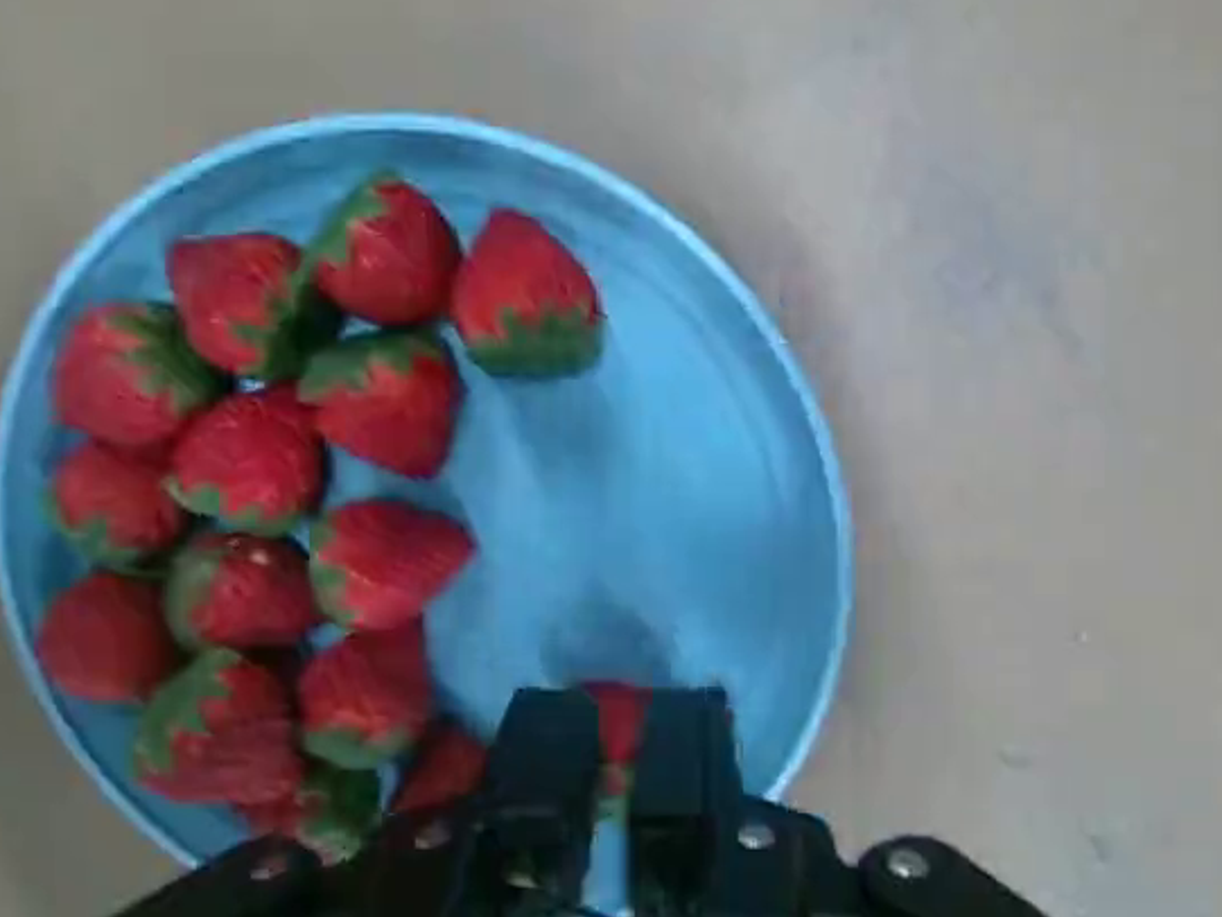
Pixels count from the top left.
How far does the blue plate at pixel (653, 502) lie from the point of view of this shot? It's 21.0 cm away.
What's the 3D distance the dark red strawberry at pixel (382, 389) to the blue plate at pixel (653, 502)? Estimated: 6.7 cm.
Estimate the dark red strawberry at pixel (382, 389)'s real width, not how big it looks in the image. Best guess: 3.2 cm.
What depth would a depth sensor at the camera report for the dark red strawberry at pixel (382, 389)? Estimated at 18.0 cm.
